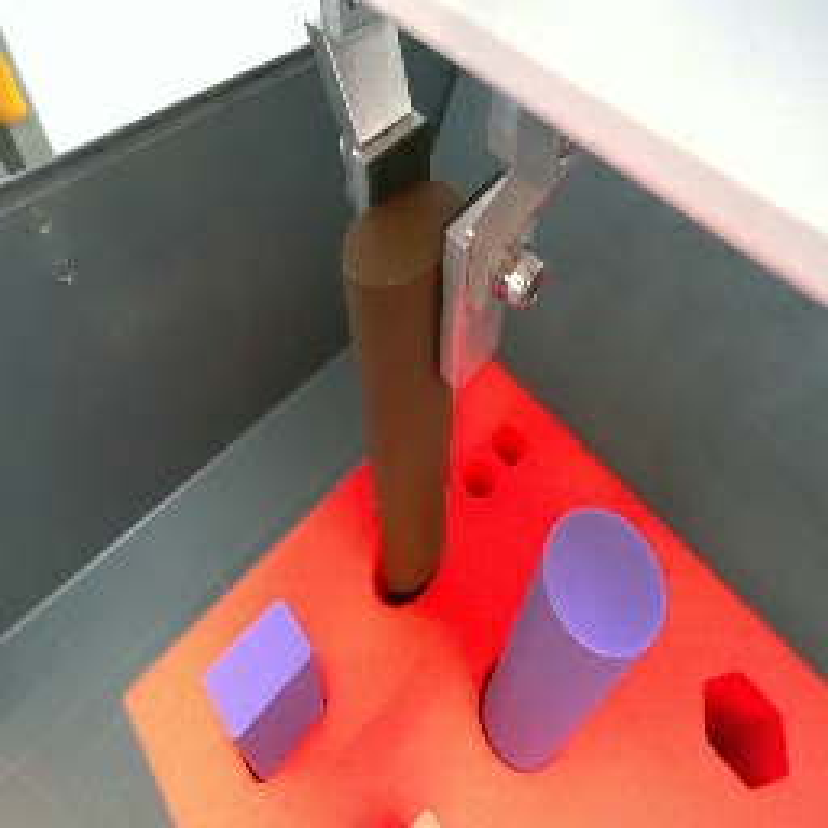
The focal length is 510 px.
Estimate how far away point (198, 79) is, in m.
0.32
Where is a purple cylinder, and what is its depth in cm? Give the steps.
Pixel: (593, 603)
Edges: (517, 621), (625, 665)
Apparent size = √((625 − 517)² + (665 − 621)²) = 117 px
Actual size ≈ 3.3 cm
Distance from the camera = focal length × actual size ÷ apparent size = 510 × 3.3 ÷ 117 = 14.4 cm
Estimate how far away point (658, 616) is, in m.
0.13
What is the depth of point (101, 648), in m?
0.27
